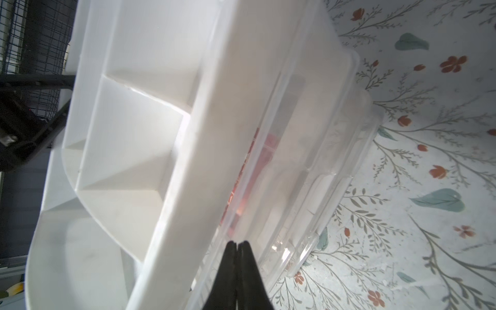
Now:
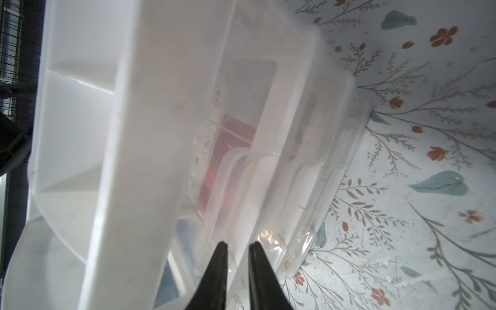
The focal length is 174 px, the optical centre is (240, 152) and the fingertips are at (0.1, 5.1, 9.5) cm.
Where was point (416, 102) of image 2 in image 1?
[423, 123]
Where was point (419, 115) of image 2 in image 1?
[425, 134]
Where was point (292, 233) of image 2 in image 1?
[300, 236]
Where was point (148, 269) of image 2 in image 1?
[189, 270]
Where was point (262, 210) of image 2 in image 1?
[282, 217]
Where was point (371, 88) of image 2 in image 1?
[381, 105]
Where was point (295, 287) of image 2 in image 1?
[294, 285]
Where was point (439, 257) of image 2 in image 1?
[433, 265]
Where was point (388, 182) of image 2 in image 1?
[391, 194]
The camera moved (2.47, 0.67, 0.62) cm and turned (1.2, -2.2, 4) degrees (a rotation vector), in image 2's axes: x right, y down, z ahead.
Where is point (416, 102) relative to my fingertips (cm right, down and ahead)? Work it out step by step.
Same point in image 1: (423, 123)
Lens distortion: small
Corrected for the turn = (423, 123) rotated by (-1.2, 2.2, -4) degrees = (434, 112)
Shift in x = 434 - 416 = 18 px
Pixels from centre = 434 - 240 = 194 px
Depth = (focal length * move right - pixels from centre * move ahead) / shift = (174 * 2.47 - 194 * 0.62) / 18 = (429.78 - 120.28) / 18 = 309.5 / 18 = 17.2 cm
Right of the camera ≈ 17.5 cm
Down from the camera ≈ -4.6 cm
Offset = (right, down, depth) - fingertips = (17.5, -4.6, 17.2) - (0.1, 5.1, 9.5) = (17.4, -9.7, 7.7) cm
Is that point where the fingertips would close? no
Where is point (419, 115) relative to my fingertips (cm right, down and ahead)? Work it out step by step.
Same point in image 1: (425, 134)
Lens distortion: small
Corrected for the turn = (425, 134) rotated by (-1.2, 2.2, -4) degrees = (438, 123)
Shift in x = 438 - 419 = 19 px
Pixels from centre = 438 - 240 = 198 px
Depth = (focal length * move right - pixels from centre * move ahead) / shift = (174 * 2.47 - 198 * 0.62) / 19 = (429.78 - 122.76) / 19 = 307.02 / 19 = 16.2 cm
Right of the camera ≈ 16.8 cm
Down from the camera ≈ -3.2 cm
Offset = (right, down, depth) - fingertips = (16.8, -3.2, 16.2) - (0.1, 5.1, 9.5) = (16.7, -8.3, 6.7) cm
Is that point where the fingertips would close? no
